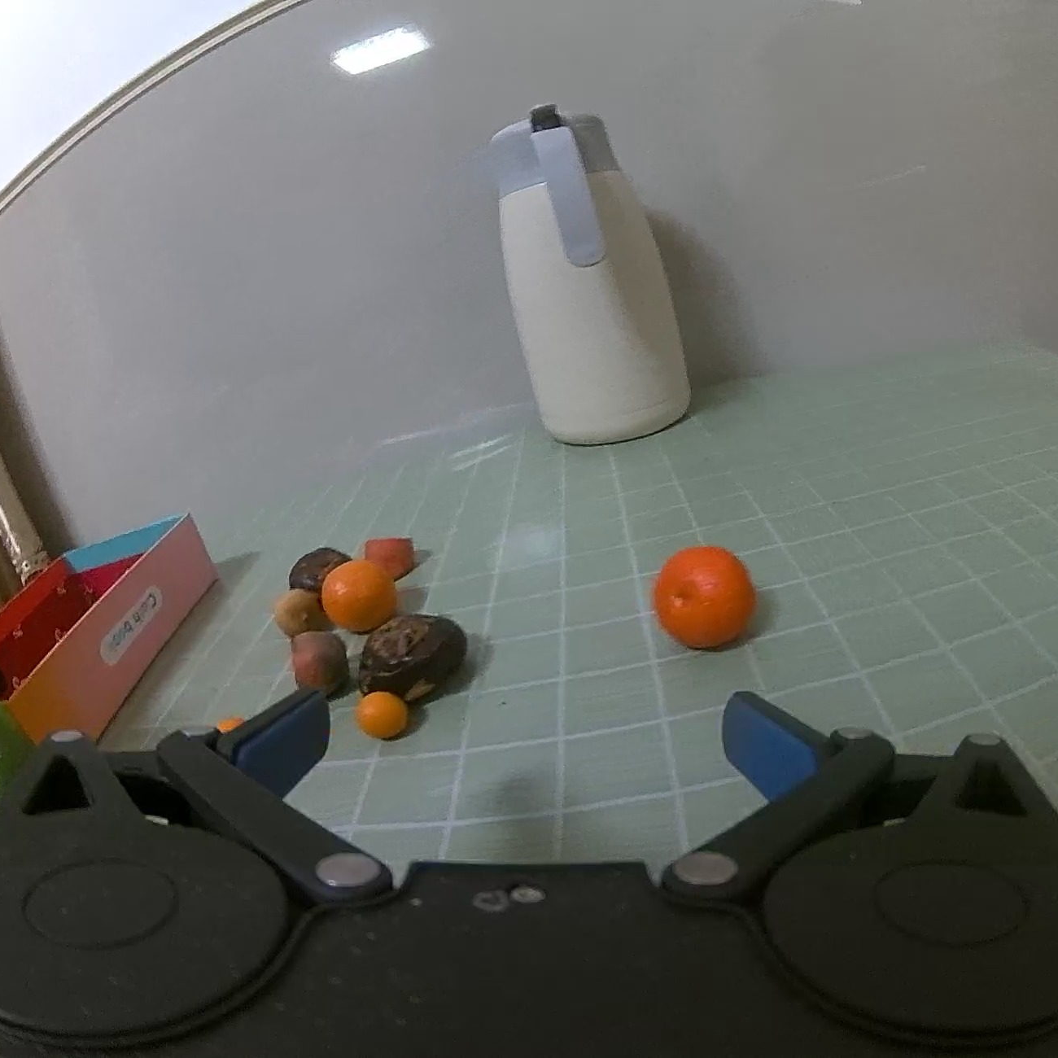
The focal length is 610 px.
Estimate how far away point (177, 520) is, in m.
0.414
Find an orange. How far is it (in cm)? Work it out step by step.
Location: (704, 596)
Edge pixels: (703, 546), (703, 648)
Span in the image = 648 - 546 = 102 px
Real span ≈ 3.8 cm
Distance from the camera = focal length * real span / span in the image = 610 * 3.8 / 102 = 22.7 cm
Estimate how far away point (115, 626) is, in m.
0.307
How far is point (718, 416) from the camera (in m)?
0.463
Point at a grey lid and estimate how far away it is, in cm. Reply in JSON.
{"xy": [513, 155], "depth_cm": 38.2}
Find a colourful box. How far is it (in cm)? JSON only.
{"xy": [76, 640], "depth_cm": 27.1}
